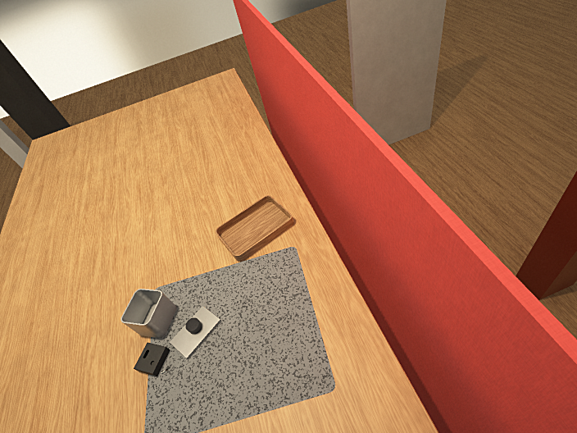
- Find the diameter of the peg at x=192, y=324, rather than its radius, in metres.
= 0.03
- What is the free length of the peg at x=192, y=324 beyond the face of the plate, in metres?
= 0.02
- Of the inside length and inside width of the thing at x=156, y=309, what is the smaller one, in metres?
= 0.08
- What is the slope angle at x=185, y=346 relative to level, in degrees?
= 0
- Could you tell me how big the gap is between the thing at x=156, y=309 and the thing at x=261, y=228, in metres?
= 0.20
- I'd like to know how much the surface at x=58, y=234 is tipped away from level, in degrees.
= 0
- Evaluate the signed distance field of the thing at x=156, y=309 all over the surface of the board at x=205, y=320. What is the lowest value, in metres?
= 0.03
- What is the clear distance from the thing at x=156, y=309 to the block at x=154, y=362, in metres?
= 0.02
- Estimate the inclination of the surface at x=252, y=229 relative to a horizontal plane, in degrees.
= 0
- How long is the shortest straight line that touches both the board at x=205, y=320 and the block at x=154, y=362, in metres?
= 0.01
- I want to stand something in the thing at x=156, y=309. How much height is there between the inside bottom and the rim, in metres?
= 0.08
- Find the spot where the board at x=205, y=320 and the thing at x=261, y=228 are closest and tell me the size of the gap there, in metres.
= 0.15
